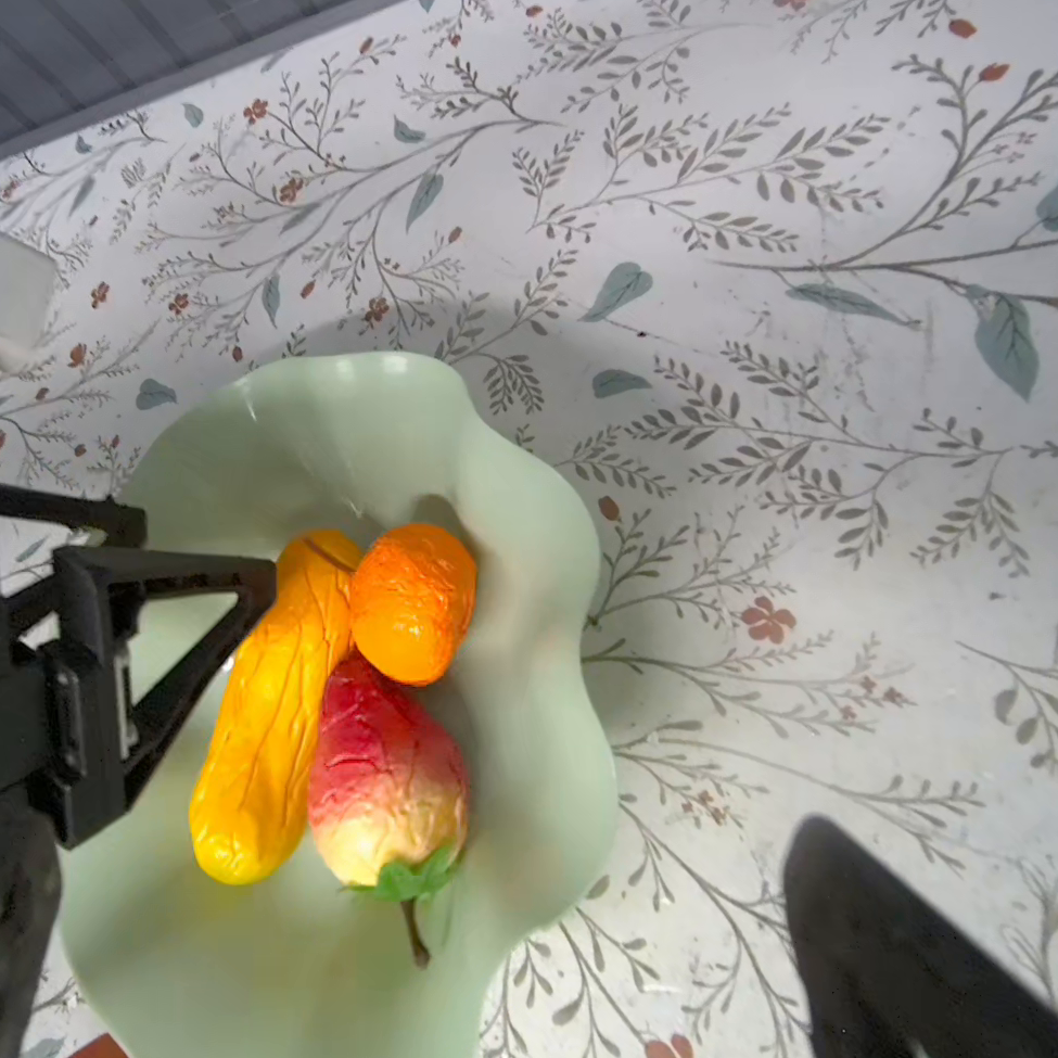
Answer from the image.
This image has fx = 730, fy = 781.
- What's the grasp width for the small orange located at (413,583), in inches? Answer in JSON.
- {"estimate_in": 1.6}
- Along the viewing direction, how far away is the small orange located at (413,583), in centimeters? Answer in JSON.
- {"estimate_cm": 24.1}
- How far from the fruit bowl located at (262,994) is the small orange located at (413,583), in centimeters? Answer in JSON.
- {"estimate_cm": 13.3}
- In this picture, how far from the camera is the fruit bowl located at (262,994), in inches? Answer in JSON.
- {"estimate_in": 9.3}
